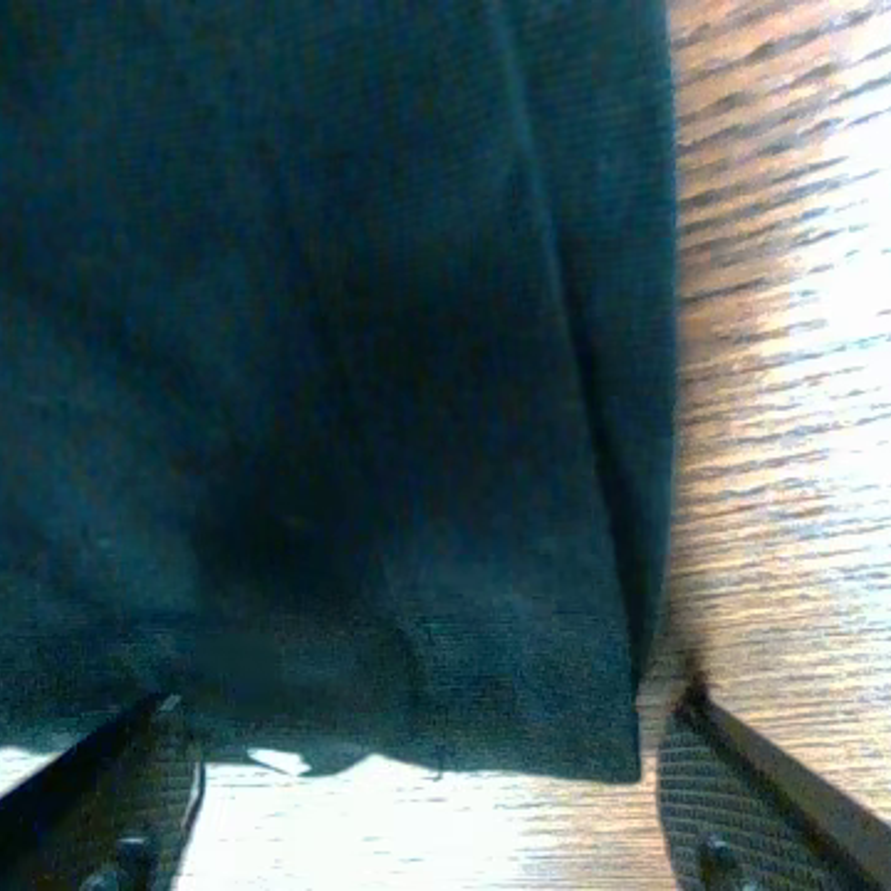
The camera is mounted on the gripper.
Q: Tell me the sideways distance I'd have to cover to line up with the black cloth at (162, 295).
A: 0.9 in to the left, roughly.
